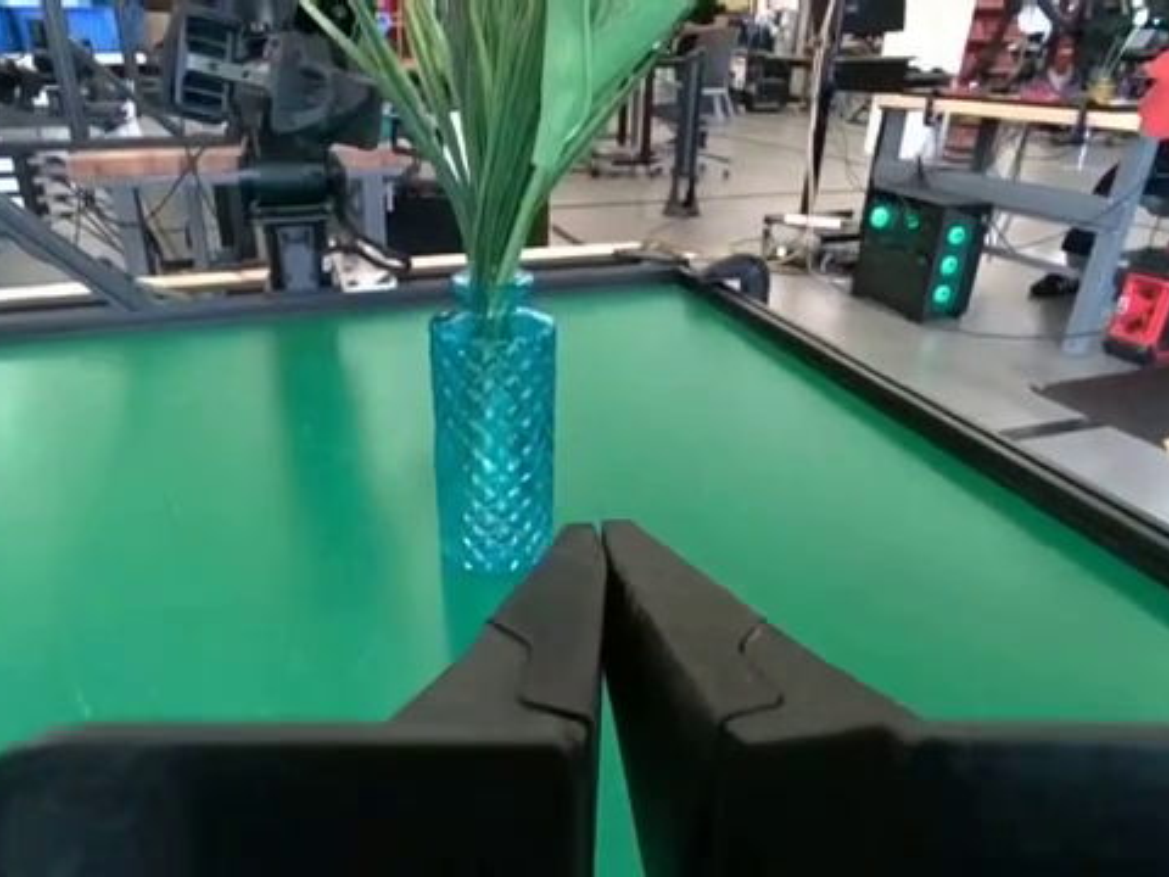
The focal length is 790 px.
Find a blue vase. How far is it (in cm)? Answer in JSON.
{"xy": [490, 337], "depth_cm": 32.8}
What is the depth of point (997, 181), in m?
3.055
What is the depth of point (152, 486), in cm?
42.8
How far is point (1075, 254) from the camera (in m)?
3.158
